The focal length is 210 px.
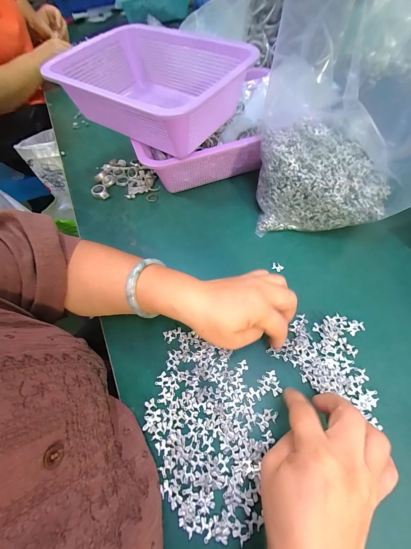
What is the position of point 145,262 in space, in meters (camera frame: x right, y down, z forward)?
(-0.068, -0.013, 0.238)

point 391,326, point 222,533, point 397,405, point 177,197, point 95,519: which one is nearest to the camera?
point 95,519

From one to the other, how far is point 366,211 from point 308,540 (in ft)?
1.08

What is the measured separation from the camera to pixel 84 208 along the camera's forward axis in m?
0.38

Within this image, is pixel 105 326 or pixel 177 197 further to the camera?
pixel 177 197

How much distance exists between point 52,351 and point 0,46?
827 mm

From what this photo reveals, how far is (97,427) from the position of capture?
17.7 centimetres

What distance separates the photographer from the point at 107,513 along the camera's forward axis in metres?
0.15

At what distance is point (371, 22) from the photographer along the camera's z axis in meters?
0.43

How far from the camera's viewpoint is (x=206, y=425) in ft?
0.73

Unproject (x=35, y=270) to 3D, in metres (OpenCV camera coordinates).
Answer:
(-0.173, -0.004, 0.216)

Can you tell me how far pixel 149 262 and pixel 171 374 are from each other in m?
0.13

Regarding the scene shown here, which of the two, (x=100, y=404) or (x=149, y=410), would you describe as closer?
(x=100, y=404)

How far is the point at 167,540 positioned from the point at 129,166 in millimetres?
515

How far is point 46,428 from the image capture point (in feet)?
0.49

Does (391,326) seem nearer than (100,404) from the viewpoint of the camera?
No

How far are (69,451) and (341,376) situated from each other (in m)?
0.26

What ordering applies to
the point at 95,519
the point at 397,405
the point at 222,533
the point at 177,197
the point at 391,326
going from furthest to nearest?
the point at 177,197 > the point at 391,326 > the point at 397,405 > the point at 222,533 > the point at 95,519

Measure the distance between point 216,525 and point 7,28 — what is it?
99.3cm

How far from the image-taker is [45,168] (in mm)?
631

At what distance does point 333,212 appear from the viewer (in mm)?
277

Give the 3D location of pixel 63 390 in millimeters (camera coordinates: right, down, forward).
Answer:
(-114, 92, 169)

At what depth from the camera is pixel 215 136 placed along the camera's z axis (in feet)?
1.33
